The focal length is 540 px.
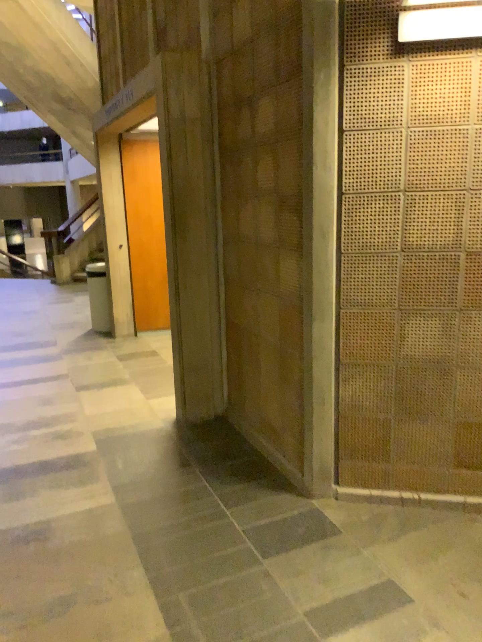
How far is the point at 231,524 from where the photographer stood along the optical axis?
8.09 feet

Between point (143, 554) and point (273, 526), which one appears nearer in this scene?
point (143, 554)

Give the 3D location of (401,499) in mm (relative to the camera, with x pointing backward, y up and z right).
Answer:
(-2525, -874, 762)

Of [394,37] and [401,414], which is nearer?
[394,37]

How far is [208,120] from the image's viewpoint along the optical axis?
3256 mm

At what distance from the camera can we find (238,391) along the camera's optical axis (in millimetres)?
3367

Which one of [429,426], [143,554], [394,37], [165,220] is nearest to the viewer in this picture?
[394,37]

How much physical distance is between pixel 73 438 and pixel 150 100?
2.30 meters

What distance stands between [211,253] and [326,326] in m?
1.28

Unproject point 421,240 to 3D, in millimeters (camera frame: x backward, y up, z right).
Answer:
(-2250, 308, 764)

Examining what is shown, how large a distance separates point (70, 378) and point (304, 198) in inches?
116

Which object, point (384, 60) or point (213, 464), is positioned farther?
point (213, 464)

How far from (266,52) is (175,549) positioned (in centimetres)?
231

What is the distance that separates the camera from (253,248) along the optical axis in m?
2.96

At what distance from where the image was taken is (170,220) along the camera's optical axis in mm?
3211

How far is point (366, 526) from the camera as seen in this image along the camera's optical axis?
2400 mm

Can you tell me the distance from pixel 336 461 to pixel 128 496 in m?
1.06

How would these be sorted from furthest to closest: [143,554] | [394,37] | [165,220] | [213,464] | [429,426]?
[165,220] → [213,464] → [429,426] → [143,554] → [394,37]

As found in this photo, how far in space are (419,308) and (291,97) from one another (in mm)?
1088

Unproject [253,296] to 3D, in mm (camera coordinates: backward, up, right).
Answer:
(-3023, 102, 77)

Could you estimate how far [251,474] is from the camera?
9.55 feet

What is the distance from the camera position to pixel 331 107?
219 cm

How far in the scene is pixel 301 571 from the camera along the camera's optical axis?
213 cm
